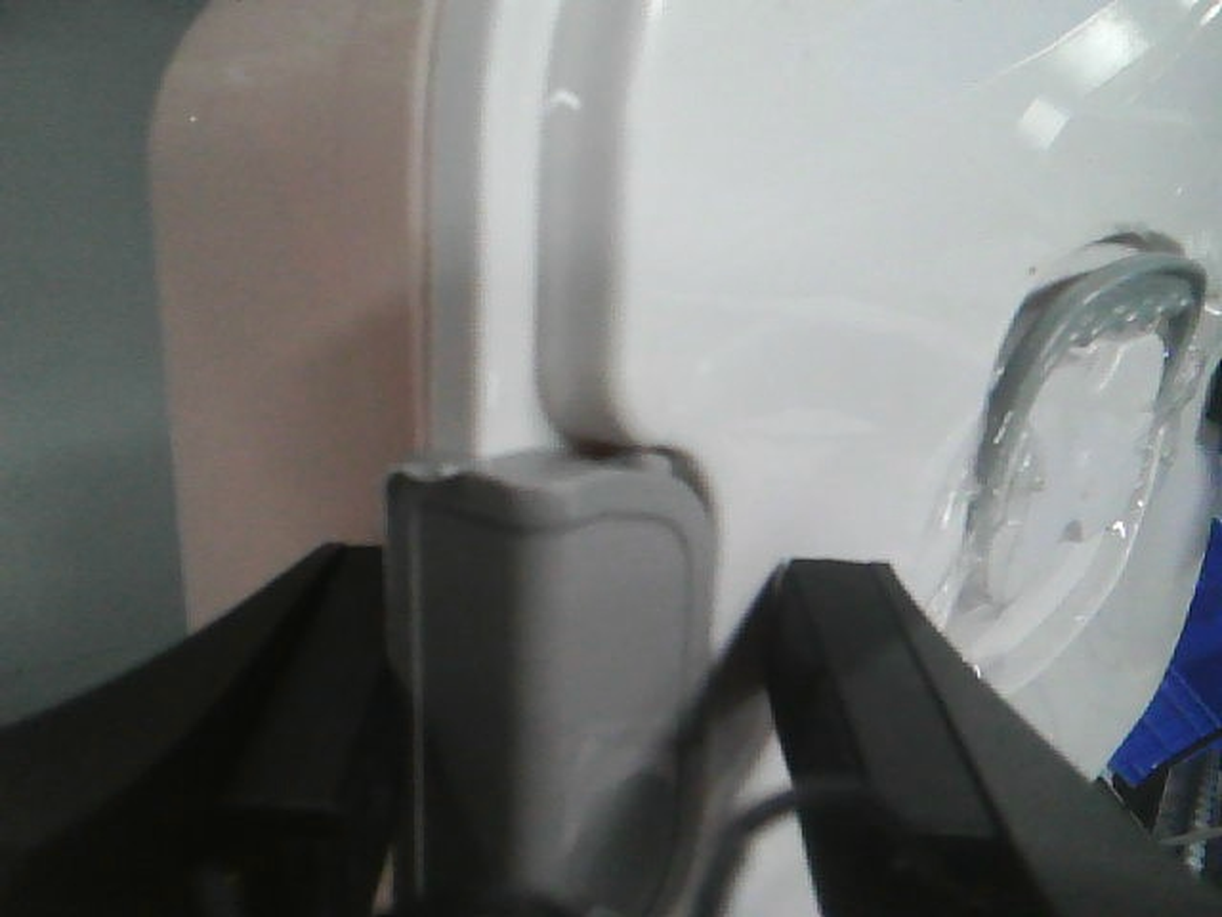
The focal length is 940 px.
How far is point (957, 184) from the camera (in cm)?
13.0
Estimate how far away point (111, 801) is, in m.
0.060
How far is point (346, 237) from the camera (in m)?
0.095
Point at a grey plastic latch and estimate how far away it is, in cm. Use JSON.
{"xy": [554, 572], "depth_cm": 8.2}
